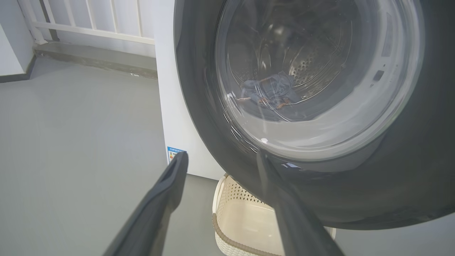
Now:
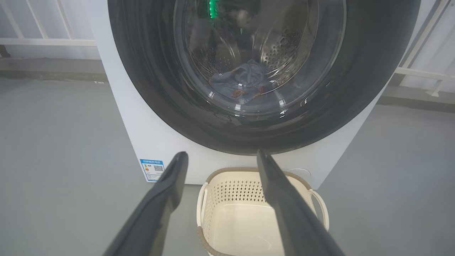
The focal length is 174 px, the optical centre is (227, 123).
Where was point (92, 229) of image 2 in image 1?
[116, 202]
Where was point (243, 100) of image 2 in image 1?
[268, 108]
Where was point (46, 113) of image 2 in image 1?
[86, 95]
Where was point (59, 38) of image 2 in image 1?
[106, 31]
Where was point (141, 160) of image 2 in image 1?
[168, 148]
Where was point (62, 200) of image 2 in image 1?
[92, 172]
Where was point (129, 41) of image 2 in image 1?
[185, 44]
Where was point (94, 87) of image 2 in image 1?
[131, 78]
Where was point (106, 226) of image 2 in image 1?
[129, 202]
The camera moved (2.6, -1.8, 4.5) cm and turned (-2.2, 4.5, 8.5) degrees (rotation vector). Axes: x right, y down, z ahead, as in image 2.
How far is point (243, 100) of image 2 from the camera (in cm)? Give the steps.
In image 1: (268, 108)
Lens distortion: small
Without the rotation = (268, 108) rotated by (2.2, -4.5, -8.5) degrees = (251, 97)
Shift in x = 251 - 243 = 8 px, too small to triangulate
Depth by eye: about 41.3 cm
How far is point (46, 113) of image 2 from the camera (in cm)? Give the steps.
In image 1: (86, 95)
Lens distortion: too large to triangulate
Depth by eye: about 79.0 cm
